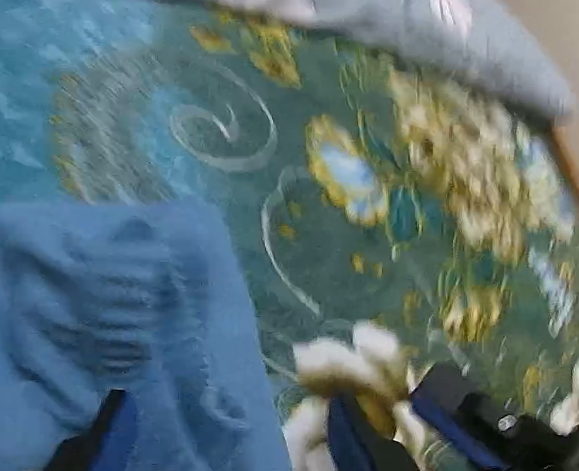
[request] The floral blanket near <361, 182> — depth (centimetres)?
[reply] Around 31.1 centimetres
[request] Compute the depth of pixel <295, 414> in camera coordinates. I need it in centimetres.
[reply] Around 21.4 centimetres
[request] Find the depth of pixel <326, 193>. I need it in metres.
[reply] Around 0.287 metres
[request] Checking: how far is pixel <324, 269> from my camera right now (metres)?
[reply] Around 0.261 metres
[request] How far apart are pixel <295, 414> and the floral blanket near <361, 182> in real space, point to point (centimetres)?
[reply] Around 17.1 centimetres
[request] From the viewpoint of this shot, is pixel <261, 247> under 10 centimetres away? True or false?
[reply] False
